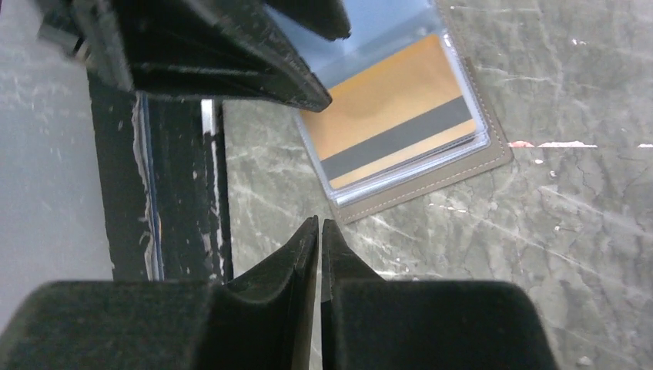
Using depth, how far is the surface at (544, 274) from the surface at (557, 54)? approximately 0.113 m
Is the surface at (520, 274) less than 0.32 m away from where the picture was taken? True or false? true
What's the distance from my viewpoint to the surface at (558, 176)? approximately 0.169 m
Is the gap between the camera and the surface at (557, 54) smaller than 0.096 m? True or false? false
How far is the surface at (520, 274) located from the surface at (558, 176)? approximately 0.056 m
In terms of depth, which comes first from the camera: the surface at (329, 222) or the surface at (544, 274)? the surface at (329, 222)
